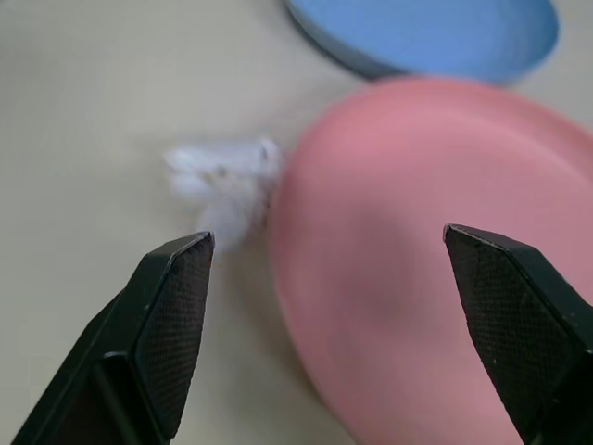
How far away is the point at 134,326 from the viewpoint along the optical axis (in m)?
0.060

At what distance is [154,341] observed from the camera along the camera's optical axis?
2.48 inches

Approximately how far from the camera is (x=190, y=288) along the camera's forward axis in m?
0.082

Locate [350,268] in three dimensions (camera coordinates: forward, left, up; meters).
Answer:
(0.145, -0.024, -0.019)

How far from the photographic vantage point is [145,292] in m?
0.066

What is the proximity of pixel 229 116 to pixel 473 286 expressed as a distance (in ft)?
0.470

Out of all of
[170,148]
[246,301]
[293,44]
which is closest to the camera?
[246,301]

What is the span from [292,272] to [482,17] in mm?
253

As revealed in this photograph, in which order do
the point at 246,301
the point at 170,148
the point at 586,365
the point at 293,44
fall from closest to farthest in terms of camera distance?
the point at 586,365
the point at 246,301
the point at 170,148
the point at 293,44

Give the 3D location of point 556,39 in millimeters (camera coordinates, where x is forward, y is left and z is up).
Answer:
(226, -167, 114)

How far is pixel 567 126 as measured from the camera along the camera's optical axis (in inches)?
7.77

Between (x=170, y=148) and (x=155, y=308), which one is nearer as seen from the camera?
(x=155, y=308)

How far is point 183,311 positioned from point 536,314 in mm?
67

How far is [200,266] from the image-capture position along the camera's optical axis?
92mm

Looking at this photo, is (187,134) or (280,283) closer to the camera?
(280,283)

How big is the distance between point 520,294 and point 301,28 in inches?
8.64

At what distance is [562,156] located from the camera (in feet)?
0.651

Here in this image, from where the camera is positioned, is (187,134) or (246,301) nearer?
(246,301)

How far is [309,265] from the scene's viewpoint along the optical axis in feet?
0.469

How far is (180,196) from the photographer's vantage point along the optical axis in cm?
15.6

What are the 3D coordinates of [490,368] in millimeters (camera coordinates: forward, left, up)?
(78, -44, -32)

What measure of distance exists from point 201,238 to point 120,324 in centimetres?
3.5

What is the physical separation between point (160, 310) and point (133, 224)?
0.092m
